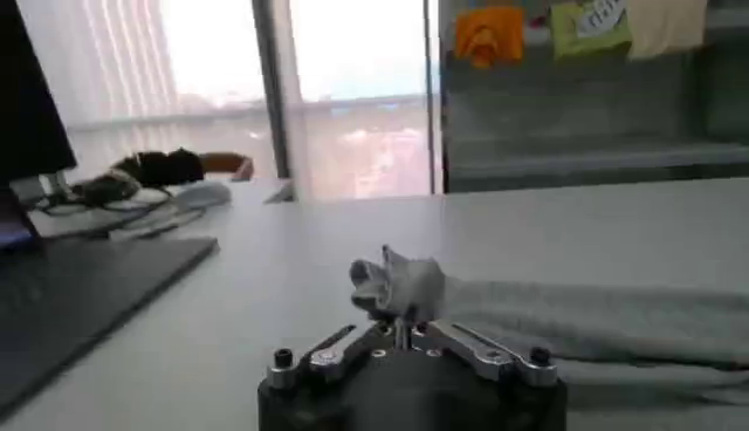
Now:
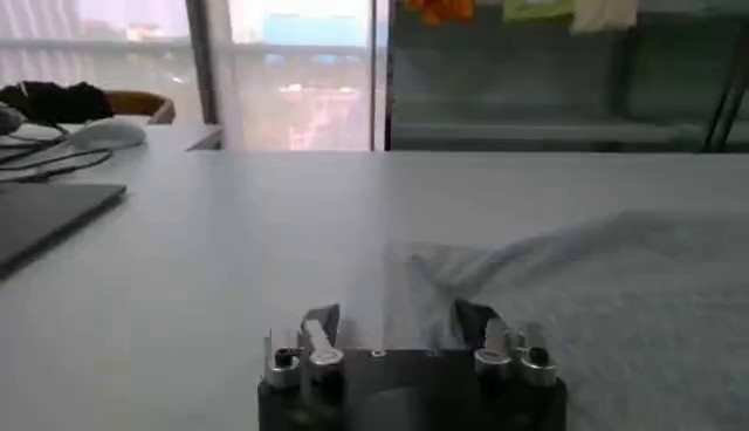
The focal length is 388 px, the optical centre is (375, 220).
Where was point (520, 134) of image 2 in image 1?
[584, 166]
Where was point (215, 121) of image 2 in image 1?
[288, 174]
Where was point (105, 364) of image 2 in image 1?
[207, 389]
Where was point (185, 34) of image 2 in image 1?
[261, 98]
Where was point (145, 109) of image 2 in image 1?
[229, 167]
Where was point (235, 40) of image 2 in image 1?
[305, 100]
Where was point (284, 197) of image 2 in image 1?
[349, 243]
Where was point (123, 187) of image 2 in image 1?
[214, 240]
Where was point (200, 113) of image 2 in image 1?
[275, 166]
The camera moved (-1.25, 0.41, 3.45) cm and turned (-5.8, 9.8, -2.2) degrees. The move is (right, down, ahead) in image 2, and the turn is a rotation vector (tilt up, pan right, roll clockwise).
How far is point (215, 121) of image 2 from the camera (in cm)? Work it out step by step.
Match in image 1: (288, 174)
Lens distortion: small
Corrected for the turn = (288, 174) rotated by (5.8, -9.8, 2.2) degrees = (215, 125)
Disparity in y = 125 - 121 = 4 px, too small to triangulate
Depth: about 167.0 cm
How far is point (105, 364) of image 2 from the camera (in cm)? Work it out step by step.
Match in image 1: (207, 389)
Lens distortion: small
Corrected for the turn = (207, 389) rotated by (5.8, -9.8, 2.2) degrees = (124, 349)
Disparity in x = 124 - 105 = 19 px
Pixels from centre = 124 - 375 = -251 px
Depth = (focal length * move right - pixels from centre * move ahead) / disparity = (388 * (-1.25) - (-251) * 3.45) / 19 = (-485 - (-865.95)) / 19 = 380.95 / 19 = 20.1 cm
